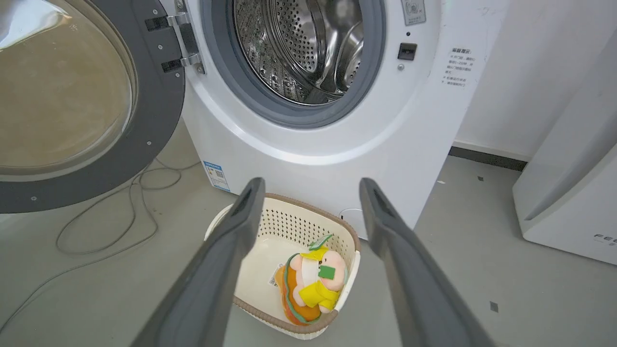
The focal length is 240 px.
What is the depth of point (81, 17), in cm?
34.0
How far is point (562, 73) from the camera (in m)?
0.614
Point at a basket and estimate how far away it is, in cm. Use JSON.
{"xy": [294, 223], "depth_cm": 59.8}
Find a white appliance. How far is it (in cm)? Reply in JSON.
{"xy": [564, 187], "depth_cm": 51.5}
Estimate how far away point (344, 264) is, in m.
0.461
